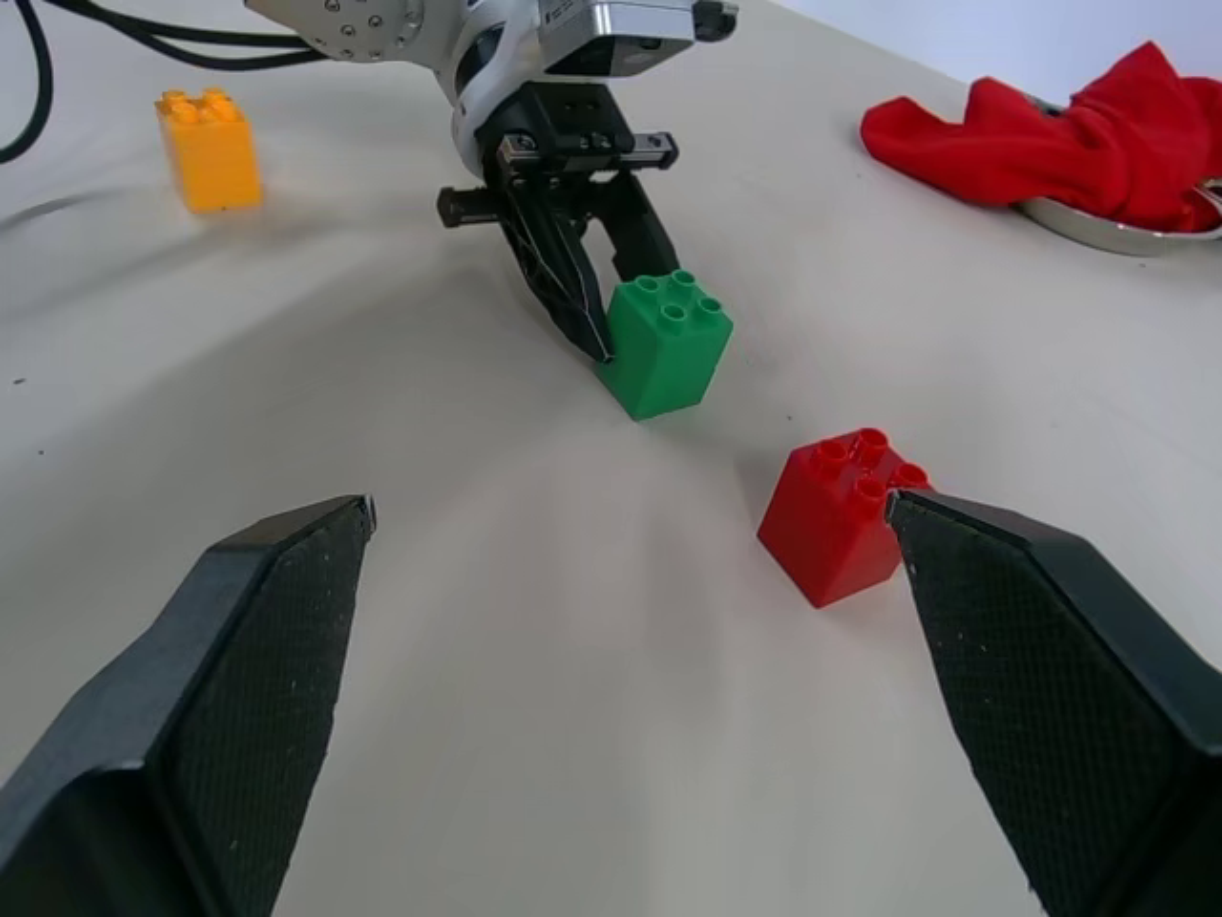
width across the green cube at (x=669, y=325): 4.0cm
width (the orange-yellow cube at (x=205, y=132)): 3.2cm
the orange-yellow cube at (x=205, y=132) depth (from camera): 29.1cm
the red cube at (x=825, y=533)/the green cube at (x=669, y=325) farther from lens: the green cube
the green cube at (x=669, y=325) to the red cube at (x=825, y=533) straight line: 8.2cm
